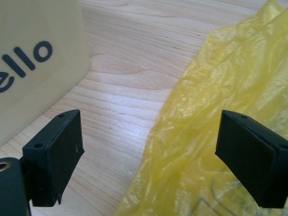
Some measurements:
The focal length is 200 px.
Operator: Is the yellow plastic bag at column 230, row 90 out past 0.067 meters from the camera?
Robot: yes
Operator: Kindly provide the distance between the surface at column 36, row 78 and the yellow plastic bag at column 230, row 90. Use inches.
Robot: approx. 5.5 inches
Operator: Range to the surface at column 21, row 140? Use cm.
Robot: approx. 14.7 centimeters
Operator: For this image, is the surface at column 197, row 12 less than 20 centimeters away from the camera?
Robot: no
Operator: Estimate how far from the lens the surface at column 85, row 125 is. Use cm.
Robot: approx. 15.7 centimeters
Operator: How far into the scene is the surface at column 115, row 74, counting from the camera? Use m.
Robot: approx. 0.187 meters
